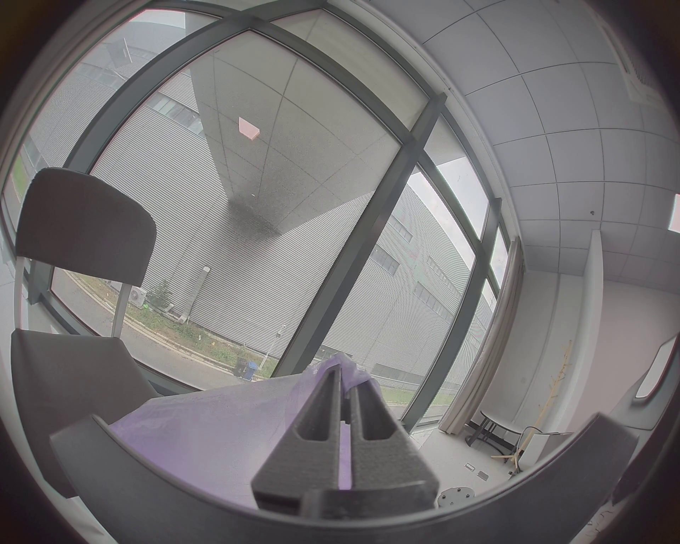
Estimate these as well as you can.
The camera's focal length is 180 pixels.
[request] Estimate the distance from the camera to the spot at (439, 293).
[reply] about 1418 mm
[request] Estimate the distance from the camera to the spot at (296, 304).
[reply] about 919 mm
[request] Estimate the distance from the camera to the spot at (245, 292).
[reply] about 796 mm
[request] Estimate the distance from the camera to the spot at (279, 223).
[reply] about 830 mm
[request] Estimate the distance from the camera to the spot at (295, 223).
[reply] about 865 mm
[request] Estimate the distance from the camera to the spot at (175, 295).
[reply] about 641 mm
[request] The spot at (457, 256) — depth?
[reply] about 1502 mm
